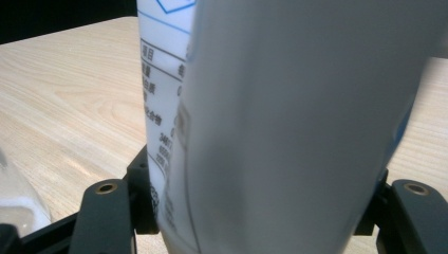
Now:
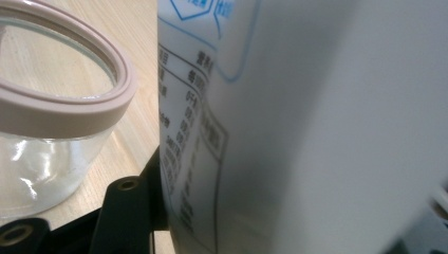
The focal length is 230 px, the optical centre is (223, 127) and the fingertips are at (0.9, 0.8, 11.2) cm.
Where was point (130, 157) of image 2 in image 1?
[90, 167]
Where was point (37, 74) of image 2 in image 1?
out of view
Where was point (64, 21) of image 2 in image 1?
out of view
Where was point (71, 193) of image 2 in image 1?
out of view
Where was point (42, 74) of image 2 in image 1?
out of view
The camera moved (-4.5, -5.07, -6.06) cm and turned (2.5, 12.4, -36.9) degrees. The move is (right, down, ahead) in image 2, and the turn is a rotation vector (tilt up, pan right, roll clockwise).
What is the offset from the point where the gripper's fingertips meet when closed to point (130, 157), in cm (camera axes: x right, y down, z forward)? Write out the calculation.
In image 1: (90, 167)
Lens distortion: small
Corrected for the turn = (90, 167) rotated by (-2.5, -12.4, 36.9) degrees = (16, 64)
Shift in x = 16 − 130 = -114 px
Pixels from centre = 16 − 223 = -207 px
Depth = (focal length × move right − pixels from centre × move ahead) ÷ shift = (230 × (-4.5) − (-207) × (-6.06)) ÷ (-114) = (-1035 − 1254.42) ÷ (-114) = -2289.42 ÷ (-114) = 20.1 cm
Right of the camera = (x − centre x) × depth ÷ focal length = (130 − 223) × 20.1 ÷ 230 = -8.1 cm
Down from the camera = (y − centre y) × depth ÷ focal length = (157 − 127) × 20.1 ÷ 230 = 2.6 cm
Offset = (right, down, depth) − fingertips = (-8.1, 2.6, 20.1) − (0.9, 0.8, 11.2) = (-9.0, 1.8, 8.9) cm
Is that point where the fingertips would close? no
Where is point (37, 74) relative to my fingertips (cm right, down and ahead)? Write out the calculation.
In image 1: out of view, so can't triangulate
Depth ≈ 19.2 cm
Right of the camera ≈ -15.7 cm
Down from the camera ≈ -4.5 cm
Offset = (right, down, depth) − fingertips = (-15.7, -4.5, 19.2) − (0.9, 0.8, 11.2) = (-16.6, -5.3, 8.0) cm
Is that point where the fingertips would close? no
